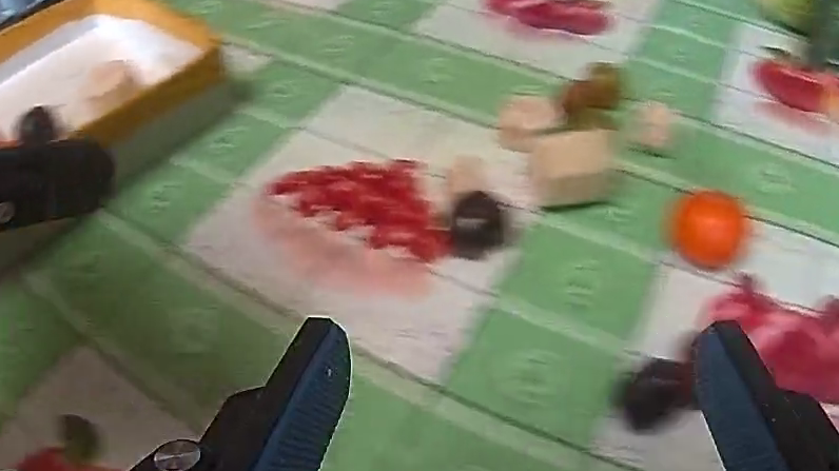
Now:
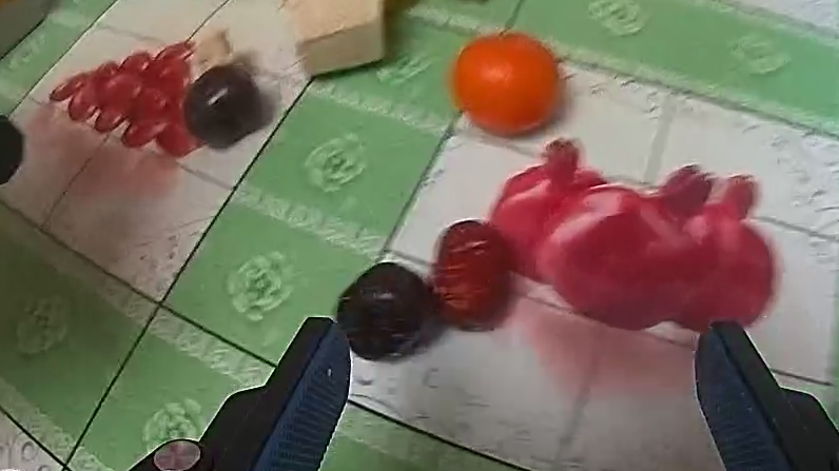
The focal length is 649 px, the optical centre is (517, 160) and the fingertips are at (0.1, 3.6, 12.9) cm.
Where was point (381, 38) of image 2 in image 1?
[602, 184]
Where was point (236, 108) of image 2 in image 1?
[490, 229]
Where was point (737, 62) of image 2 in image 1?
out of view
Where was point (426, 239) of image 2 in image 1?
[658, 343]
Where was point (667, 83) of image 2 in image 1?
[810, 233]
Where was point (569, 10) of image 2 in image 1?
[732, 169]
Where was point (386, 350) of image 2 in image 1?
[648, 424]
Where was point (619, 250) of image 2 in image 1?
[794, 353]
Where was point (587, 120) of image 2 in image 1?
[759, 259]
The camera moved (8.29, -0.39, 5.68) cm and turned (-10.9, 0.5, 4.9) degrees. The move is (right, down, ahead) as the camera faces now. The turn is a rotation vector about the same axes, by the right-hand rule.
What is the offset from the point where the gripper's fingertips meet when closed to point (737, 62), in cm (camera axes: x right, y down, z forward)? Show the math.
Same point in image 1: out of view, so can't triangulate
Estimated depth ≈ 23.8 cm
Right of the camera ≈ 8.5 cm
Down from the camera ≈ -3.8 cm
From the fingertips = (right, down, depth) − fingertips = (8.5, -3.8, 23.8) − (0.1, 3.6, 12.9) = (8.4, -7.4, 10.9) cm
Between the fingers? no
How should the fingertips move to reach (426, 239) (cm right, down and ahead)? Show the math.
Same point in image 1: (658, 343)
Lens distortion: small
With the camera's turn undone = (658, 343) rotated by (10.9, -0.5, -4.9) degrees = (657, 203)
Disparity in x = 657 − 426 = 231 px
Pixels from centre = 657 − 517 = 140 px
Depth = (focal length × move right − pixels from centre × move ahead) ÷ disparity = (649 × 8.29 − 140 × 5.68) ÷ 231 = (5380.21 − 795.2) ÷ 231 = 4585.01 ÷ 231 = 19.8 cm
Right of the camera = (x − centre x) × depth ÷ focal length = (426 − 517) × 19.8 ÷ 649 = -2.8 cm
Down from the camera = (y − centre y) × depth ÷ focal length = (239 − 160) × 19.8 ÷ 649 = 2.4 cm
From the fingertips = (right, down, depth) − fingertips = (-2.8, 2.4, 19.8) − (0.1, 3.6, 12.9) = (-2.9, -1.2, 6.9) cm
Between the fingers? no
